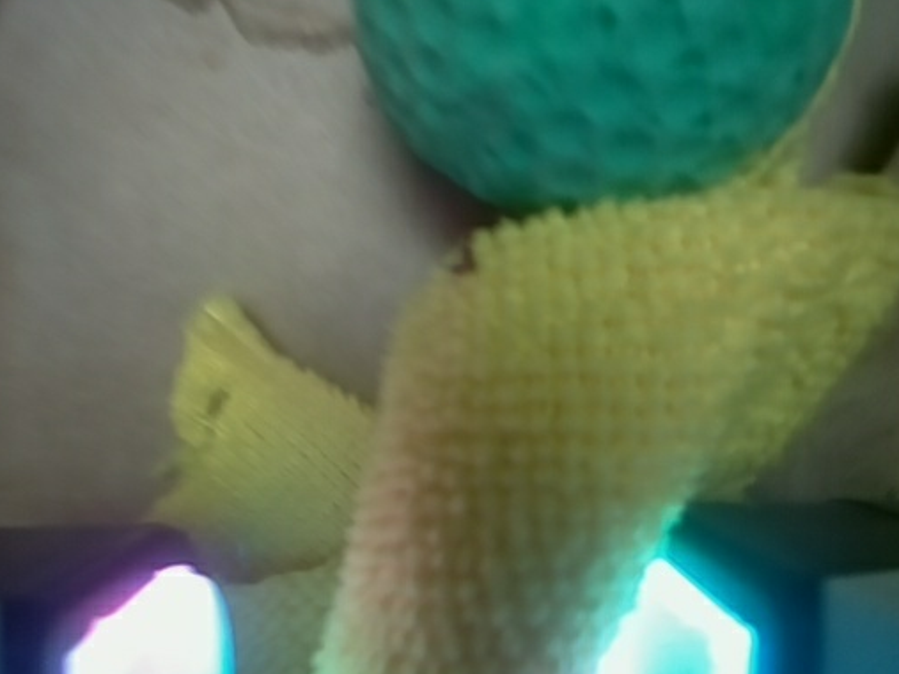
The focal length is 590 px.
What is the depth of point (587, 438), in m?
0.058
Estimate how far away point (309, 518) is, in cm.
7.3
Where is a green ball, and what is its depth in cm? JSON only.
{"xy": [601, 48], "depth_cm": 4.0}
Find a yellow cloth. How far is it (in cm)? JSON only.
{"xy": [547, 456], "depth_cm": 5.8}
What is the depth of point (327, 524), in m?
0.073
